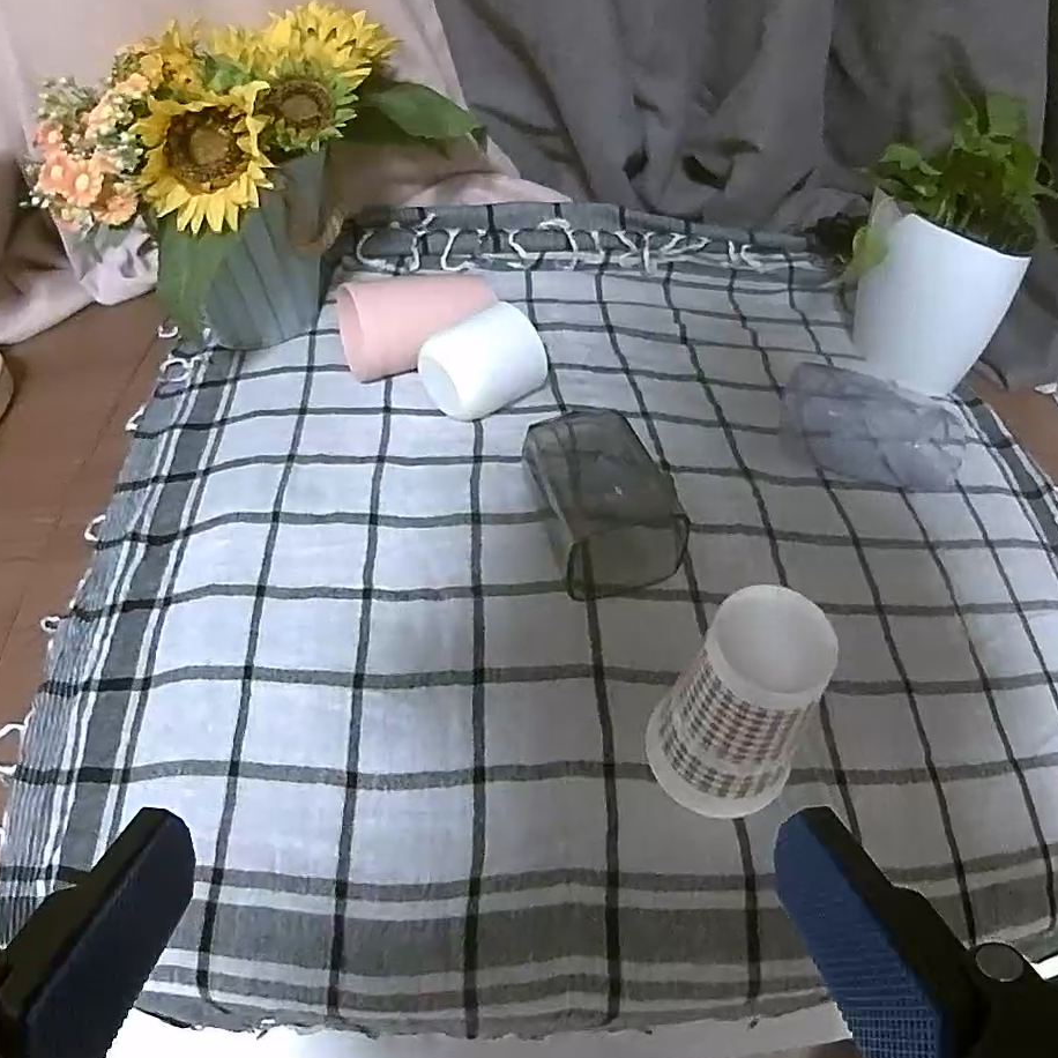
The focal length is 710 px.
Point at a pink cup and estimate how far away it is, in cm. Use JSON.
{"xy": [399, 319], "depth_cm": 44.5}
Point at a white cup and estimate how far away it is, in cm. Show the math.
Pixel: (482, 363)
Endpoints: (427, 392), (539, 336)
Apparent size = √((539 - 427)² + (392 - 336)²) = 125 px
Actual size ≈ 8.2 cm
Distance from the camera = focal length × actual size / apparent size = 710 × 8.2 / 125 = 46.6 cm
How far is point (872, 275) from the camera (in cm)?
46.4
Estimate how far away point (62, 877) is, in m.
0.284
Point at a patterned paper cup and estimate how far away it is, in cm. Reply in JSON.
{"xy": [739, 700], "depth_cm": 24.6}
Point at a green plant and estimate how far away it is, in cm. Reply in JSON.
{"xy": [932, 312], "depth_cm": 43.2}
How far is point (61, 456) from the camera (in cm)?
47.1
